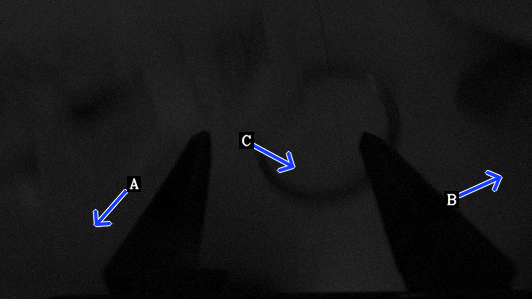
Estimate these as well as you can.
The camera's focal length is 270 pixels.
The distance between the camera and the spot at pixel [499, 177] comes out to 55.5 centimeters.
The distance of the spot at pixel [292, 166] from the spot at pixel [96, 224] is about 38.5 centimeters.
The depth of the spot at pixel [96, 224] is 50.1 centimeters.
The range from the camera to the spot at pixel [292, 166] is 49.0 centimeters.
